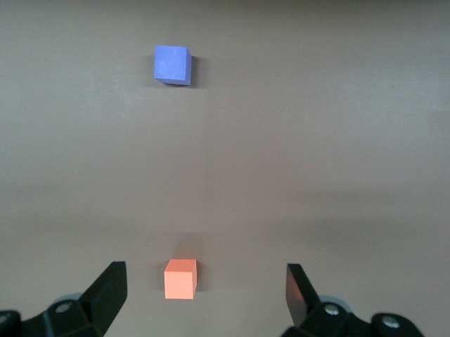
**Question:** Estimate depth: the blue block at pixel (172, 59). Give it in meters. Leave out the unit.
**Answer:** 0.51

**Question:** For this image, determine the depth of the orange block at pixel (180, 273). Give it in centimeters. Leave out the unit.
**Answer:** 58

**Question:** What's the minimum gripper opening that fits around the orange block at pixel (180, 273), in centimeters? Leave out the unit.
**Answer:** 7

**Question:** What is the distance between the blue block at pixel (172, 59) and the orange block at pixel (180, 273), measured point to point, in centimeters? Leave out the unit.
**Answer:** 43

